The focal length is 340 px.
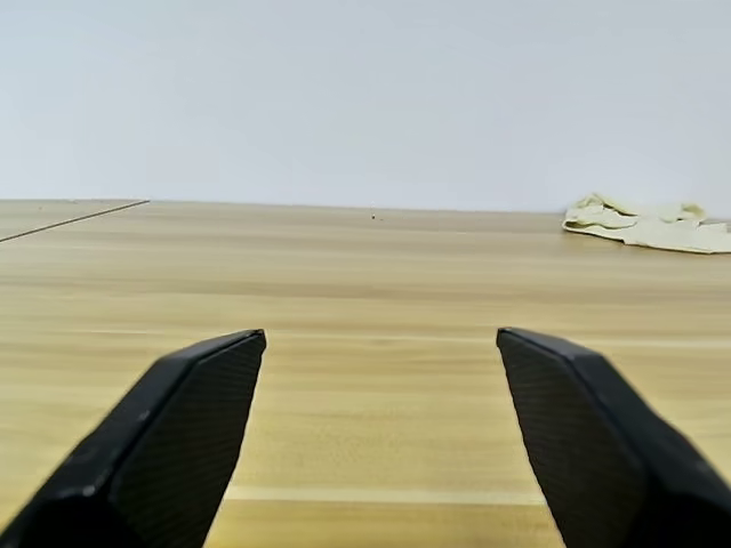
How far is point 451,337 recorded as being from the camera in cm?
25.8

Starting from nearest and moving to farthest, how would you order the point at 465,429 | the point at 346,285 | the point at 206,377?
the point at 206,377, the point at 465,429, the point at 346,285

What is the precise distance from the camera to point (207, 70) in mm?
553

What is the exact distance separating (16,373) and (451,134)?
0.612 metres

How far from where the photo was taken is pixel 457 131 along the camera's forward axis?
0.587 m

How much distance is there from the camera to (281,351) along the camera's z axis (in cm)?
23.4

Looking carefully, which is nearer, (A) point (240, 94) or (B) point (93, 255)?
(B) point (93, 255)

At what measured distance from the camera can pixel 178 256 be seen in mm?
390

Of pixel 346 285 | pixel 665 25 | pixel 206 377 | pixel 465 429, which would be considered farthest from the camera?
pixel 665 25

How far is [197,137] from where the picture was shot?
596 mm

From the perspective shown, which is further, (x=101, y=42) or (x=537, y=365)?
(x=101, y=42)

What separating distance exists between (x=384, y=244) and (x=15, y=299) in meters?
0.368

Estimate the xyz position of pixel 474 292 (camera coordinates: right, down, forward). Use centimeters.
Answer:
(9.7, -0.5, 33.1)

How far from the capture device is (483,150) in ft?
1.965

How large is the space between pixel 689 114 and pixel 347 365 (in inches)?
28.68

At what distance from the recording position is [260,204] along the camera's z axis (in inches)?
25.48

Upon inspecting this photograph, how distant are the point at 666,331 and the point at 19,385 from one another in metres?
0.443

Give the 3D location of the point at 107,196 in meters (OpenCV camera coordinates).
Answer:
(-0.489, -0.186, 0.638)

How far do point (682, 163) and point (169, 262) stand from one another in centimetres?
81.0

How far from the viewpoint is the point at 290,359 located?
0.744ft

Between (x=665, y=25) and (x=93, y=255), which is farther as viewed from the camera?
(x=665, y=25)

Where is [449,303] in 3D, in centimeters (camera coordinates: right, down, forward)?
(6.8, 0.5, 30.8)
